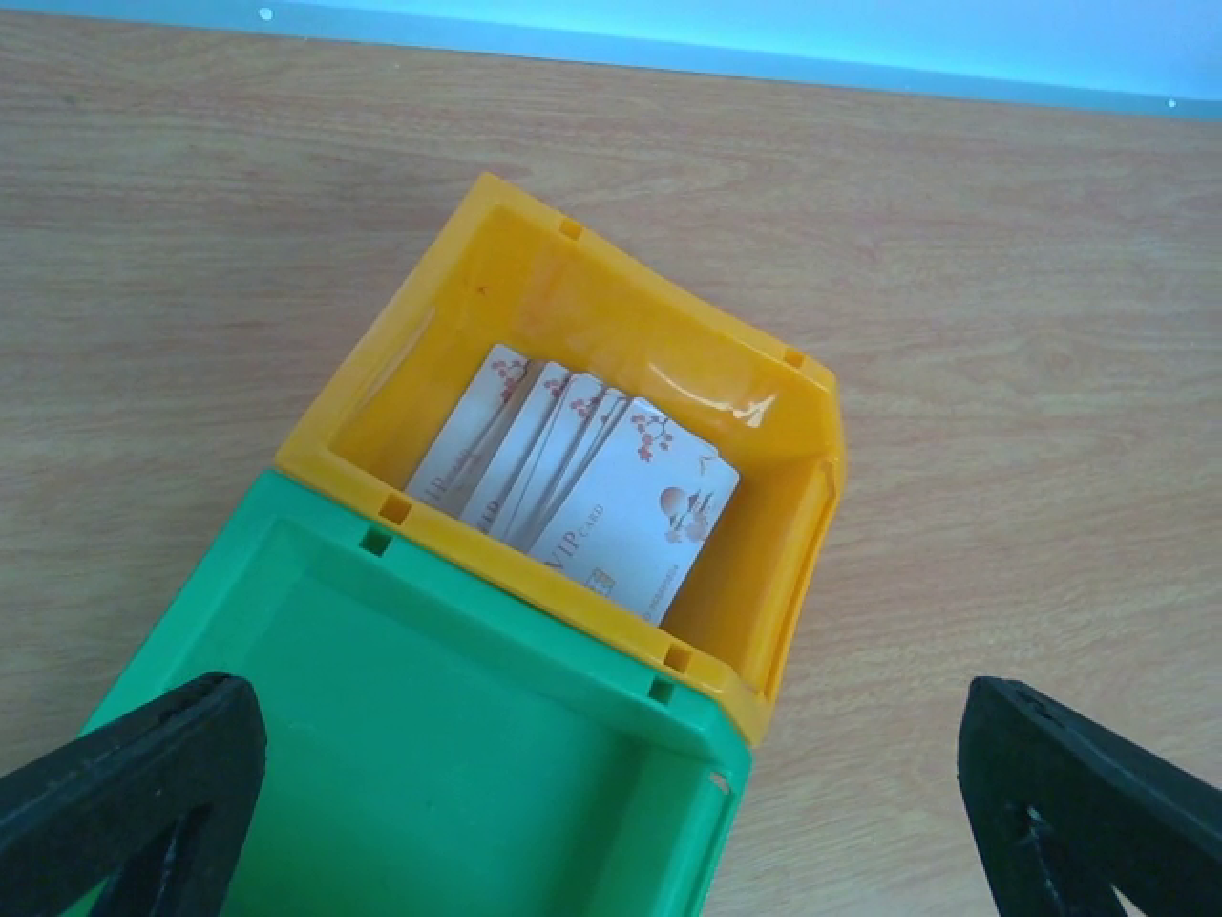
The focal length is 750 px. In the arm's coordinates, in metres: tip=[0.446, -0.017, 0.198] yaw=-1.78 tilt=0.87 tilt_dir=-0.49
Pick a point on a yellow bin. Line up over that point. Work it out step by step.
Yellow bin: pixel (516, 276)
Spot straight below the gripper: (449, 730)
Offset right in the picture ≈ 0.005 m
Offset up in the picture ≈ 0.151 m
Picture right, in the arm's axes = (cos(yaw), sin(yaw)) = (cos(-1.78), sin(-1.78)) = (-0.208, -0.978)
Picture up, in the arm's axes = (-sin(yaw), cos(yaw)) = (0.978, -0.208)
Move = offset right * picture right + offset up * picture up = 0.005 * (-0.208, -0.978) + 0.151 * (0.978, -0.208) = (0.147, -0.036) m
New position = tip + move = (0.446, -0.017) + (0.147, -0.036) = (0.593, -0.053) m
Distance to move = sqrt(0.147^2 + (-0.036)^2) = 0.151 m
Lined up already (within 0.02 m)? 0.151 >= 0.02, so no
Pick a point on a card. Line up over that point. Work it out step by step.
Card: pixel (631, 530)
Spot straight below the gripper: (449, 730)
Offset right in the picture ≈ 0.058 m
Offset up in the picture ≈ 0.072 m
Picture right, in the arm's axes = (cos(yaw), sin(yaw)) = (cos(-1.78), sin(-1.78)) = (-0.208, -0.978)
Picture up, in the arm's axes = (-sin(yaw), cos(yaw)) = (0.978, -0.208)
Move = offset right * picture right + offset up * picture up = 0.058 * (-0.208, -0.978) + 0.072 * (0.978, -0.208) = (0.058, -0.072) m
New position = tip + move = (0.446, -0.017) + (0.058, -0.072) = (0.504, -0.089) m
Distance to move = sqrt(0.058^2 + (-0.072)^2) = 0.092 m
Lined up already (within 0.02 m)? 0.092 >= 0.02, so no
